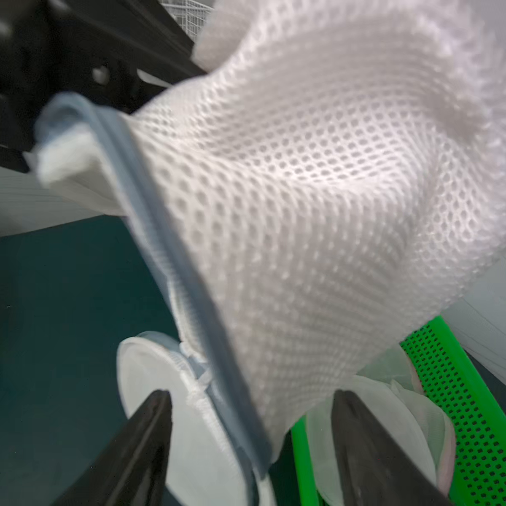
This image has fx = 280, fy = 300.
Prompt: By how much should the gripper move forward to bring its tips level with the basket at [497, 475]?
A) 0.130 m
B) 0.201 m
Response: A

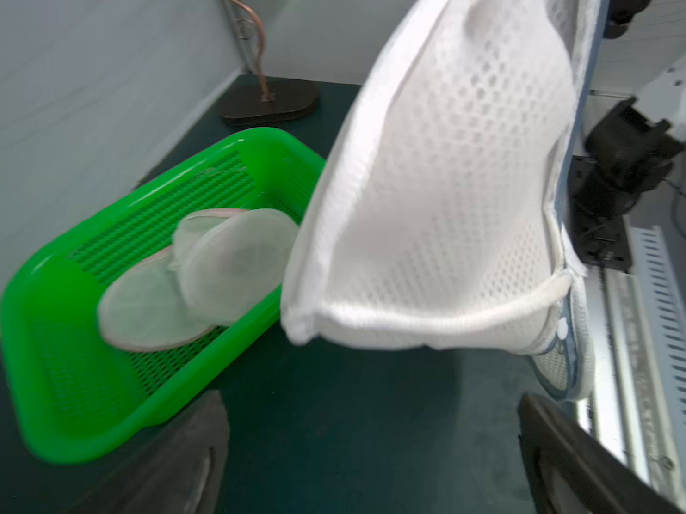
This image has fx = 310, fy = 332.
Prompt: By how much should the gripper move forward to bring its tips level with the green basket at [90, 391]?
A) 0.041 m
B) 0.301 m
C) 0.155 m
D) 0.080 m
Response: C

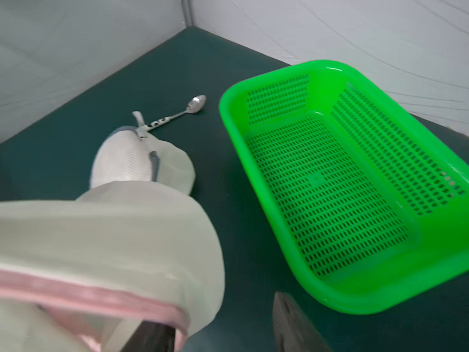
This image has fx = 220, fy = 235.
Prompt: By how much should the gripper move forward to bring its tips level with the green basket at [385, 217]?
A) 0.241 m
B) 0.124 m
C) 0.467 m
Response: A

